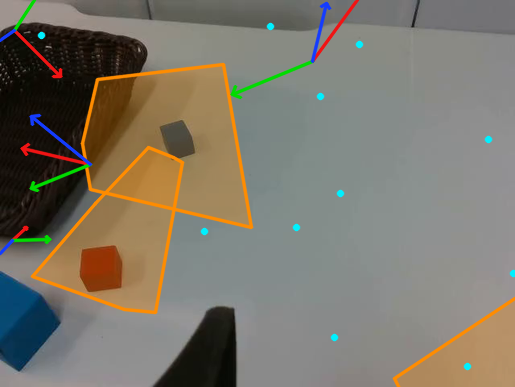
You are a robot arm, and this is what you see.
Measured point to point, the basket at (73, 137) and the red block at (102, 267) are 0.15 m apart.
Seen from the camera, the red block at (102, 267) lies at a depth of 0.42 m.
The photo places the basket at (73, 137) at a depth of 0.49 m.
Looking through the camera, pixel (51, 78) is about 0.63 m away.
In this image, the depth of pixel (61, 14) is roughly 0.76 m.
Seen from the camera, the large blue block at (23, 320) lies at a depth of 0.38 m.
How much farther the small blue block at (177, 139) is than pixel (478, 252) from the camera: 0.07 m.
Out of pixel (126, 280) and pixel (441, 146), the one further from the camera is pixel (441, 146).
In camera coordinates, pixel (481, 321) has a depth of 0.41 m.
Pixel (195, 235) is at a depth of 0.48 m.
